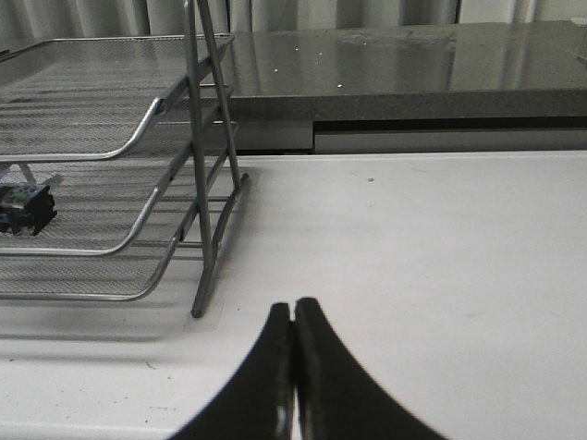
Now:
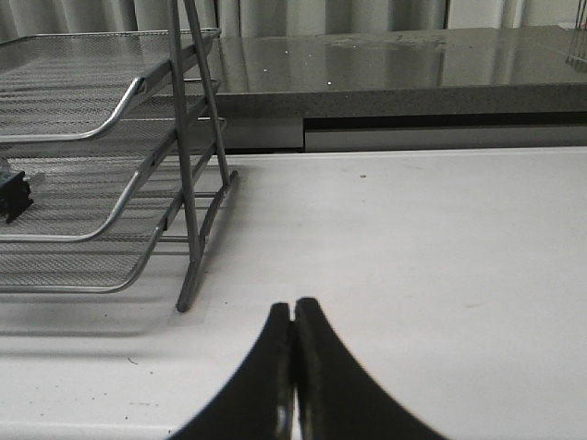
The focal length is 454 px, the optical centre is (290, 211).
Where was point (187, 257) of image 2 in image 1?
[201, 262]
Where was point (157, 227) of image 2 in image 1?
[174, 238]
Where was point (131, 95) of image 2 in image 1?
[152, 115]
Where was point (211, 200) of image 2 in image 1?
[223, 204]
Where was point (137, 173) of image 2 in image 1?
[156, 189]
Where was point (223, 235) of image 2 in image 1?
[235, 239]
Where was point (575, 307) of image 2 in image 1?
[574, 319]
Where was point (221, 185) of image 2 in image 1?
[233, 189]
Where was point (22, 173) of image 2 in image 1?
[47, 186]
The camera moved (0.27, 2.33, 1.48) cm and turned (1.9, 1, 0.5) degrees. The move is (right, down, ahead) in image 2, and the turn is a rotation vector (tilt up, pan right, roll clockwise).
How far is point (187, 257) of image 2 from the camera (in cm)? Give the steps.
In image 1: (201, 262)
Lens distortion: small
With the camera's turn undone = (201, 262) rotated by (-1.9, -1, -0.5) degrees = (193, 278)
Shift in y = 278 - 257 = 21 px
Pixels from centre = 278 - 211 = 67 px
Depth = (focal length · move down - pixels from centre · move ahead) / shift = (454 · 2.33 - 67 · 1.48) / 21 = (1057.82 - 99.16) / 21 = 958.66 / 21 = 45.7 cm
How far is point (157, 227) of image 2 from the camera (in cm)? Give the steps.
In image 1: (174, 238)
Lens distortion: small
With the camera's turn undone = (174, 238) rotated by (-1.9, -1, -0.5) degrees = (166, 254)
Shift in y = 254 - 227 = 27 px
Pixels from centre = 254 - 211 = 43 px
Depth = (focal length · move down - pixels from centre · move ahead) / shift = (454 · 2.33 - 43 · 1.48) / 27 = (1057.82 - 63.64) / 27 = 994.18 / 27 = 36.8 cm
